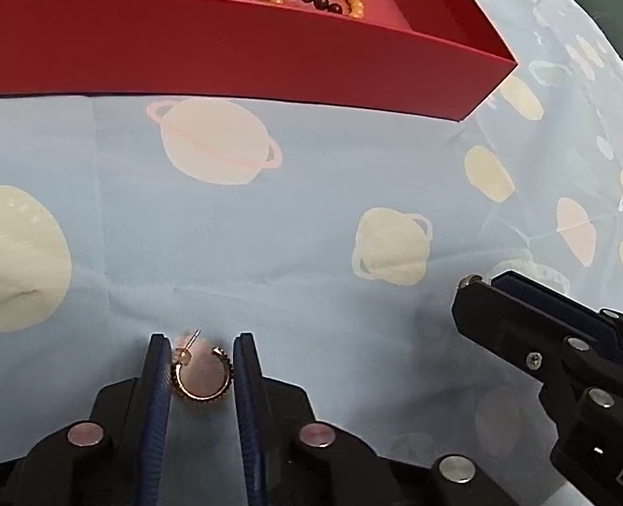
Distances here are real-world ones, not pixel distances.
### Can you estimate how far the spot at (507, 461) is from the spot at (403, 430)?
About 6.0 centimeters apart.

### Out of the spot at (337, 294) and the spot at (411, 504), which is closer in?
The nearer one is the spot at (411, 504).

### depth of the spot at (403, 430)
About 15.4 centimeters from the camera.

### How much is the distance from the spot at (411, 504) to the spot at (238, 185)?
That's roughly 12.2 centimeters.

